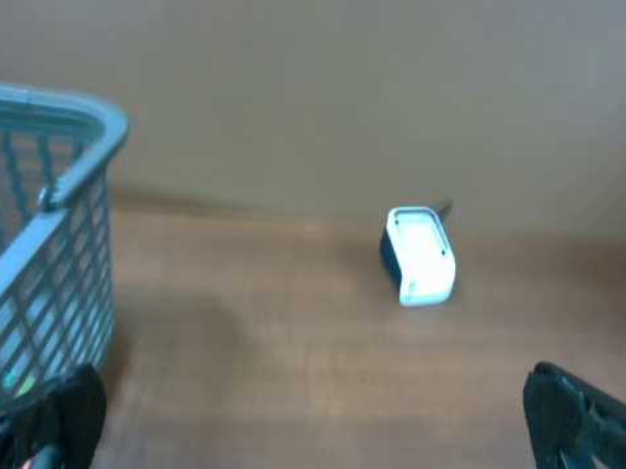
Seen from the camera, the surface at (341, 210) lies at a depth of 77.2 cm.
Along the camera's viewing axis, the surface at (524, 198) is 77.7 cm out.
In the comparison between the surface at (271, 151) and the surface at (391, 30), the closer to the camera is the surface at (391, 30).
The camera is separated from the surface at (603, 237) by 85.1 cm.
